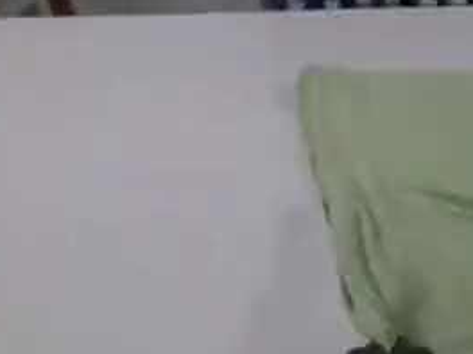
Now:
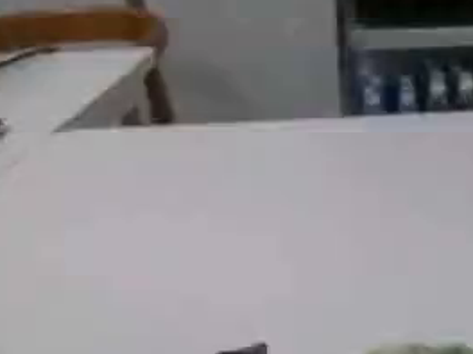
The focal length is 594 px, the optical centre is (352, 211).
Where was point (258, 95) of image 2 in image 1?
[172, 3]
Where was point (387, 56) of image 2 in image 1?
out of view
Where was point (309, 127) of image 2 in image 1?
[228, 21]
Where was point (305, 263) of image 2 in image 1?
[229, 152]
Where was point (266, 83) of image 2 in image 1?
out of view
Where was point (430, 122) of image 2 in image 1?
[357, 18]
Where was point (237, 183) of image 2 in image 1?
[152, 75]
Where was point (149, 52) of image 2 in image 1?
out of view
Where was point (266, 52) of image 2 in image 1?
out of view
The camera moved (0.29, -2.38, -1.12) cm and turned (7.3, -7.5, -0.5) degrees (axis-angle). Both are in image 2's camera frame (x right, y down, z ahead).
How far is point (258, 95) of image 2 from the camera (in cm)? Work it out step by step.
Match in image 1: (172, 3)
Lens distortion: small
Corrected for the turn = (172, 3) rotated by (-7.3, 7.5, 0.5) degrees = (260, 88)
Disparity in y = 88 - 95 = -7 px, too small to triangulate
Estimated depth ≈ 194.5 cm
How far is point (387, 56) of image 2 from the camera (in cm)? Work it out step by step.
Match in image 1: out of view, so can't triangulate
Estimated depth ≈ 155.1 cm
